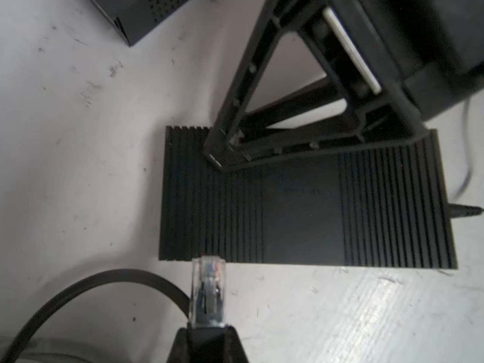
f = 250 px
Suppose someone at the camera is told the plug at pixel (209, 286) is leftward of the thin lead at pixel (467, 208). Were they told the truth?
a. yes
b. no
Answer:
a.
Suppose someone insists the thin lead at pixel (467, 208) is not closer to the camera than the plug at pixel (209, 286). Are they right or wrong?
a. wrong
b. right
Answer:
b.
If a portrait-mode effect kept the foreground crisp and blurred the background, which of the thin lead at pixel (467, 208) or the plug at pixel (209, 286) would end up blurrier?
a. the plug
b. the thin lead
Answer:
b.
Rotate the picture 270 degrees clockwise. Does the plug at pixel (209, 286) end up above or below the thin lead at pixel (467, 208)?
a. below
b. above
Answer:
a.
